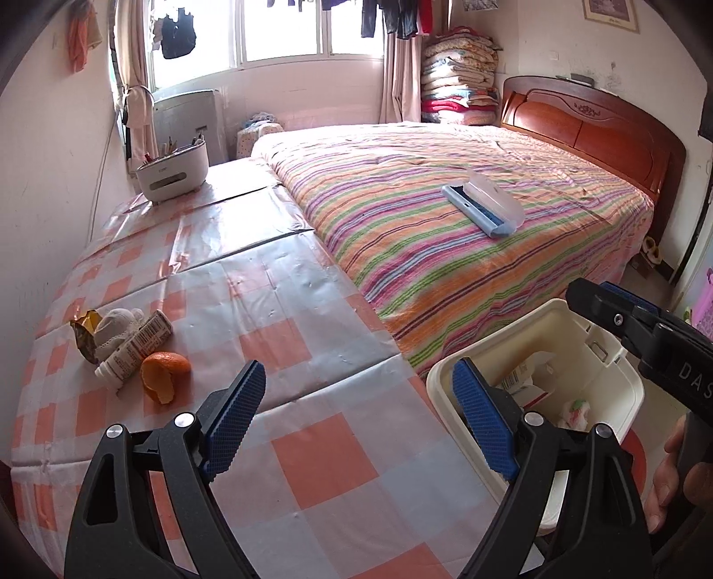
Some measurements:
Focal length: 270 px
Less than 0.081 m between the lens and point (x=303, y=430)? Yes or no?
No.
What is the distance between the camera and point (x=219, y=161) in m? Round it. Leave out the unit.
1.68
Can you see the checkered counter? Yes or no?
Yes.
